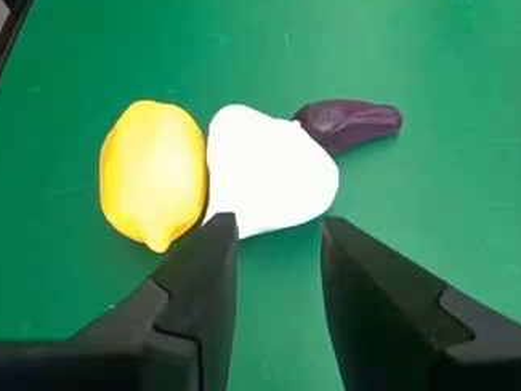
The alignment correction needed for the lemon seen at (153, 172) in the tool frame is 1.7 in to the left and 1.1 in down.
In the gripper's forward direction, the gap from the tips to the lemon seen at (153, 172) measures 3.9 in.
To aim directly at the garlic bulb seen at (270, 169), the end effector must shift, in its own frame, down.
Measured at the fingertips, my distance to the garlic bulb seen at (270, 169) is 4.0 in.
